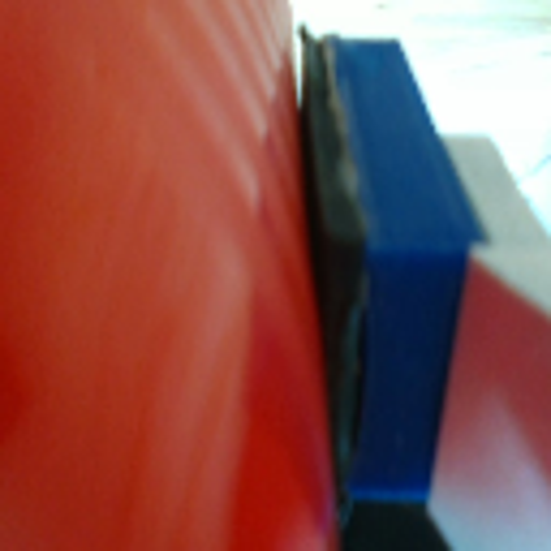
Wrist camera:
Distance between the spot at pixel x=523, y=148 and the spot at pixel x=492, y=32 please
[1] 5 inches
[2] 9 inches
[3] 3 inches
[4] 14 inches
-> 3
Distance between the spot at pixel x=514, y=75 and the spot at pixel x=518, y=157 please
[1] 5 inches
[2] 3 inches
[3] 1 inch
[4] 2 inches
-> 4
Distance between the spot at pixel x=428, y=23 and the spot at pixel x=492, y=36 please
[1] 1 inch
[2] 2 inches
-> 2
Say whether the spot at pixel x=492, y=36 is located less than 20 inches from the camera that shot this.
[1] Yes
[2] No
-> 1
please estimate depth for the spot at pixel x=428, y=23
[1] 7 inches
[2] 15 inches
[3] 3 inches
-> 2
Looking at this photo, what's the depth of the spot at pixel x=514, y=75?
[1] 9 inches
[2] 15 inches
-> 2
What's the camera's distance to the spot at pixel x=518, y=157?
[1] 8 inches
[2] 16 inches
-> 2
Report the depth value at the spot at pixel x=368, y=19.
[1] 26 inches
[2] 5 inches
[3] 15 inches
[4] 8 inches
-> 3
